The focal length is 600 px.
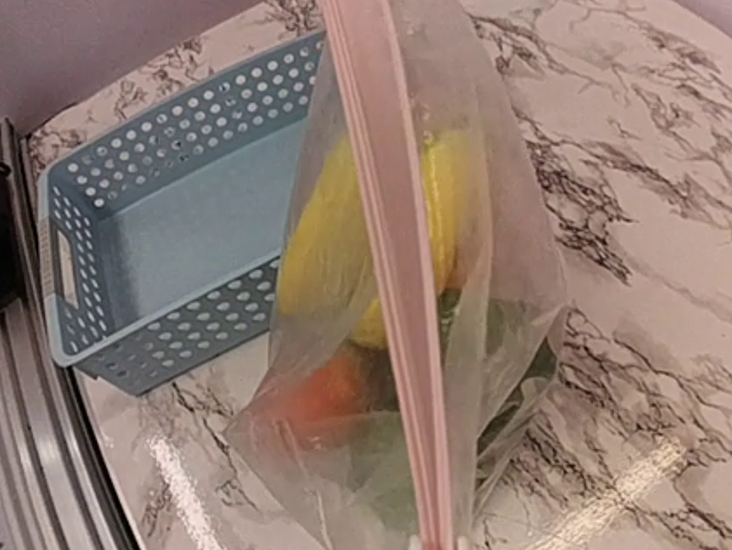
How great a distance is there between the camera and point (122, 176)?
19.70 inches

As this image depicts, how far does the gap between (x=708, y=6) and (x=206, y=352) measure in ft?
2.034

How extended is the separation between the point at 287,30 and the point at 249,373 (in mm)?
412

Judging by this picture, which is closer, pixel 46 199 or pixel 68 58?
pixel 46 199

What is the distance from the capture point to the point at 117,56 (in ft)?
2.319

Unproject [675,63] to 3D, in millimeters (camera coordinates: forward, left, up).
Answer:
(511, -300, 212)

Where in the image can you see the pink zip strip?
(385, 194)

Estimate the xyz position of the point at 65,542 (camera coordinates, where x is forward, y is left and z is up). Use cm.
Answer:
(36.9, 22.2, -18.9)

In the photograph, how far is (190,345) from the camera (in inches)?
15.63

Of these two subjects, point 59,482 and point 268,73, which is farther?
point 268,73

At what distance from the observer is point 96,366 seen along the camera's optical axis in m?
0.364

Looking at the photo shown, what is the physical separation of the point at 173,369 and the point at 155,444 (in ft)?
0.181

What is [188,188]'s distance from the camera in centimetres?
52.2

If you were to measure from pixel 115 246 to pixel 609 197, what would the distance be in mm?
418

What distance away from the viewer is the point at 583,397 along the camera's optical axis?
36.1cm

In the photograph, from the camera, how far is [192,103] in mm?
482

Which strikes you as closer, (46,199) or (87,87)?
(46,199)

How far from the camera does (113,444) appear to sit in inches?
15.88
